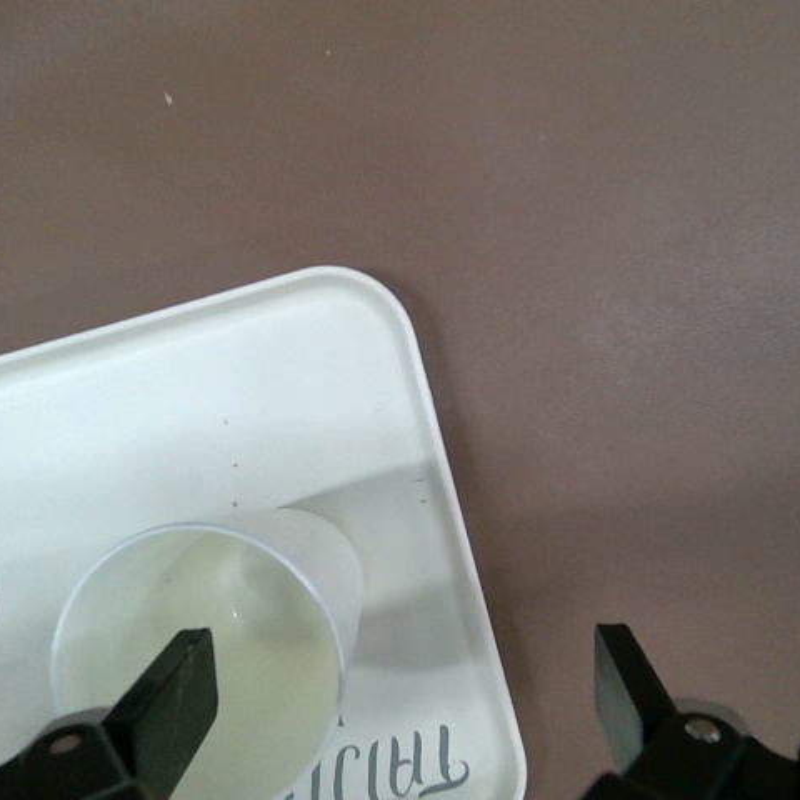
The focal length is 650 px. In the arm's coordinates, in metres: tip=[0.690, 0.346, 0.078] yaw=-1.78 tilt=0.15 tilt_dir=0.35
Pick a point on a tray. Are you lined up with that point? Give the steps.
Tray: pixel (274, 392)
Spot straight below the gripper: (433, 564)
Error right in the image ≈ -0.060 m
Error up in the image ≈ 0.066 m
Image right, in the arm's axes = (cos(yaw), sin(yaw)) = (cos(-1.78), sin(-1.78)) = (-0.208, -0.978)
Image up, in the arm's axes = (-sin(yaw), cos(yaw)) = (0.978, -0.208)
Move = error right × image right + error up × image up = -0.060 × (-0.208, -0.978) + 0.066 × (0.978, -0.208) = (0.077, 0.045) m
New position = tip + move = (0.690, 0.346) + (0.077, 0.045) = (0.767, 0.391) m
Length of the move = √(0.077² + 0.045²) = 0.089 m
Lined up (within 0.02 m)? 0.089 ≥ 0.02, so no
